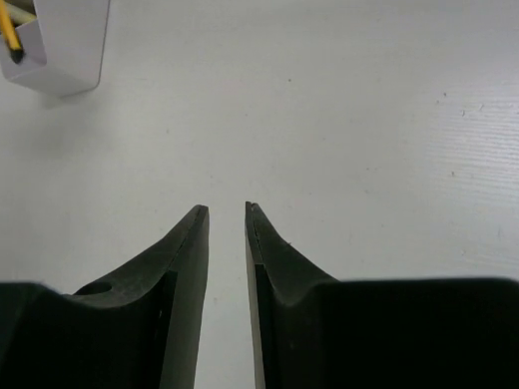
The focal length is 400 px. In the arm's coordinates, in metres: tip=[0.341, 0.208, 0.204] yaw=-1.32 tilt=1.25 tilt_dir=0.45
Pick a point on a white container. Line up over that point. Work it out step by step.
White container: pixel (62, 43)
Going straight down, the gripper lands at: (357, 249)
Gap right in the image ~ -0.287 m
Gap up in the image ~ 0.241 m
Image right, in the arm's axes = (cos(yaw), sin(yaw)) = (cos(-1.32), sin(-1.32)) = (0.248, -0.969)
Image up, in the arm's axes = (-sin(yaw), cos(yaw)) = (0.969, 0.248)
Move = gap right * image right + gap up * image up = -0.287 * (0.248, -0.969) + 0.241 * (0.969, 0.248) = (0.162, 0.338) m
Target = tip + move = (0.341, 0.208) + (0.162, 0.338) = (0.503, 0.546) m
Length of the move = sqrt(0.162**2 + 0.338**2) = 0.375 m
Lined up already (within 0.02 m)? 0.375 >= 0.02, so no
